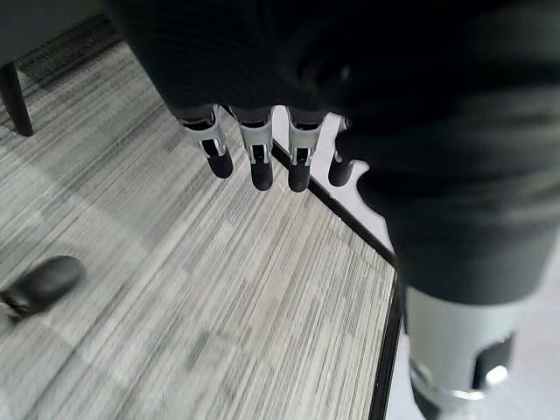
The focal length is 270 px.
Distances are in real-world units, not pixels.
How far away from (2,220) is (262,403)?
632 mm

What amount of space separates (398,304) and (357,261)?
0.21 m

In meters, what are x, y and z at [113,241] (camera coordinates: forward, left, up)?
(0.559, 0.354, -0.030)

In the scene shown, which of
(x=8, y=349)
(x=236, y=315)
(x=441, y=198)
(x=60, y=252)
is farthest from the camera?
(x=236, y=315)

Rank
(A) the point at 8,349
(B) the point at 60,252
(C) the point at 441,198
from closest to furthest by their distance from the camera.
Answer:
(C) the point at 441,198
(A) the point at 8,349
(B) the point at 60,252

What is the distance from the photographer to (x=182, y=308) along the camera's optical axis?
23.61 inches

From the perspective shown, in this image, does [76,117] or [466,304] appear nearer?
[466,304]

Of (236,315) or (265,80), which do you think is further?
(236,315)

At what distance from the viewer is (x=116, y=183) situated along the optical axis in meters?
0.59

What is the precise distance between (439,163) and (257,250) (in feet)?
2.34

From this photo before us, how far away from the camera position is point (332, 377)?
0.78 metres

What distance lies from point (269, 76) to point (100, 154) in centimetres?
66.6

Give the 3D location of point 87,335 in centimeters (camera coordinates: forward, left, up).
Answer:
(49.7, 36.0, -19.7)

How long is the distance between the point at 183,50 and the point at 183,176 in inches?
26.38

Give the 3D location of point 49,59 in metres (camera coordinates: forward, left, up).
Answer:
(0.580, 0.508, 0.358)

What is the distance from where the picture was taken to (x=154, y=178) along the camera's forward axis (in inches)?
25.20

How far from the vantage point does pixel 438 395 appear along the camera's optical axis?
3.45 inches

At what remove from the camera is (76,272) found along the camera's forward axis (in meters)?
0.51

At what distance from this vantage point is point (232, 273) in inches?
27.14

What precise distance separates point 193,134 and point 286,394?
2.385ft

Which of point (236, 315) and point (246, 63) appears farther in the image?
point (236, 315)

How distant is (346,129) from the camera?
66 millimetres

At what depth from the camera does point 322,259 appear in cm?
88.1
